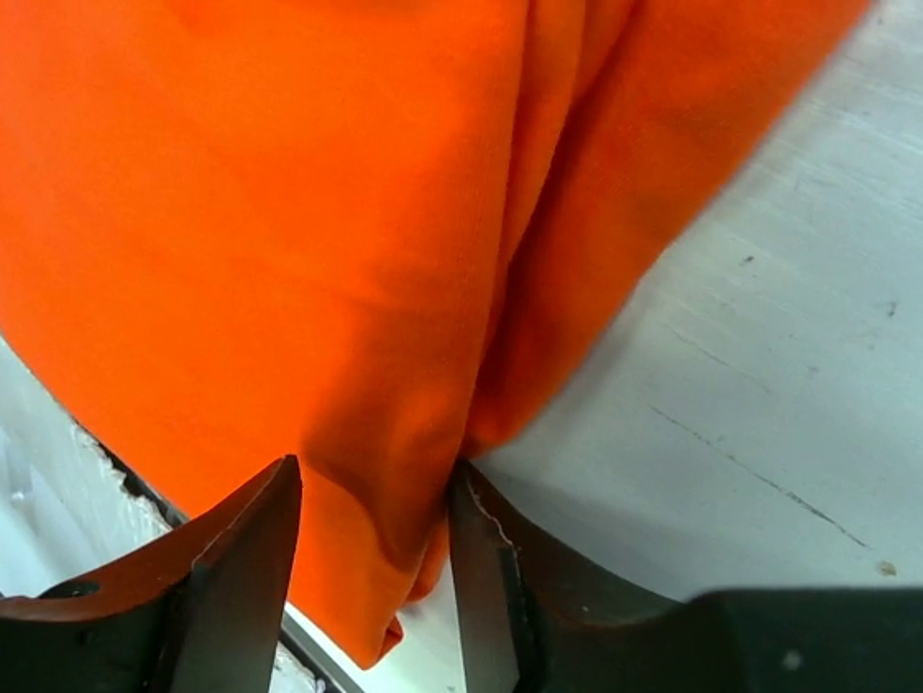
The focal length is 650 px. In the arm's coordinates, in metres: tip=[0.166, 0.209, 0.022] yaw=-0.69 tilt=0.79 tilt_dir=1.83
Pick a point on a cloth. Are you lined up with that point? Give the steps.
Cloth: pixel (337, 234)
Spot straight below the gripper: (374, 475)
Gap right in the picture ≈ 0.001 m
Gap up in the picture ≈ 0.057 m
Picture right, in the arm's axes = (cos(yaw), sin(yaw)) = (cos(-0.69), sin(-0.69)) = (0.771, -0.637)
Picture up, in the arm's axes = (-sin(yaw), cos(yaw)) = (0.637, 0.771)
Move = gap right × picture right + gap up × picture up = 0.001 × (0.771, -0.637) + 0.057 × (0.637, 0.771) = (0.037, 0.043) m
Target = tip + move = (0.166, 0.209) + (0.037, 0.043) = (0.203, 0.252) m
Length of the move = √(0.037² + 0.043²) = 0.057 m
Lined up (within 0.02 m)? 0.057 ≥ 0.02, so no
